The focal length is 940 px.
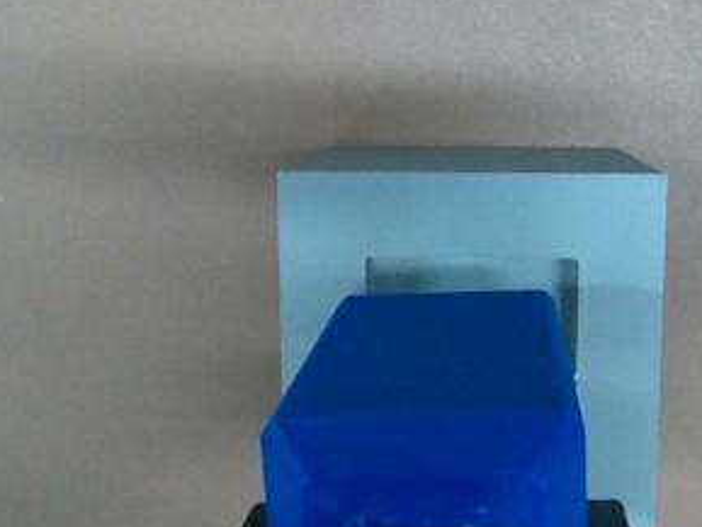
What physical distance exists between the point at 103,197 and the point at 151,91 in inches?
1.47

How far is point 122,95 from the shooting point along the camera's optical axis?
30.3 centimetres

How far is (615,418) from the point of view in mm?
223

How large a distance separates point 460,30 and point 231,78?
0.07m

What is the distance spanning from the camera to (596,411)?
223mm

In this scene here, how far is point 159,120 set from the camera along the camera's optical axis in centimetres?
30.2

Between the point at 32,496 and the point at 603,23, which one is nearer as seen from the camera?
the point at 603,23

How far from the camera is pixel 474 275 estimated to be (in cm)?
22.1

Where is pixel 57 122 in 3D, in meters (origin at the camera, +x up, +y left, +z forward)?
(0.044, 0.090, 0.307)

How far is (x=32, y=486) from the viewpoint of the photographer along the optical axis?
0.33m

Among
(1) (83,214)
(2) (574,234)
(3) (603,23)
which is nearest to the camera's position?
(2) (574,234)

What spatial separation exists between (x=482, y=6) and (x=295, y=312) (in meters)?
0.12

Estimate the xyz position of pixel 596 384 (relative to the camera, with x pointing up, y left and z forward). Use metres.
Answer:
(-0.029, -0.059, 0.222)

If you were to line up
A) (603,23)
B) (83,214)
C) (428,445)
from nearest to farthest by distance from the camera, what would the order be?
(428,445) < (603,23) < (83,214)

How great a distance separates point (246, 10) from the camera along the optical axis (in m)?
0.29

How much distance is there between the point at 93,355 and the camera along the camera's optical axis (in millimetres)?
319

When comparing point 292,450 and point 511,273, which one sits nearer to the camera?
point 292,450

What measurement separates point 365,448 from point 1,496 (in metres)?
0.24

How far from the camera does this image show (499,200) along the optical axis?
21.6 cm

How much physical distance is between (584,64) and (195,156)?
0.410 feet

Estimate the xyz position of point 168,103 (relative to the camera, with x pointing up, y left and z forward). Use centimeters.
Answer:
(5.0, 5.5, 30.1)

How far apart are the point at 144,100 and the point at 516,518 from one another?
0.701 ft
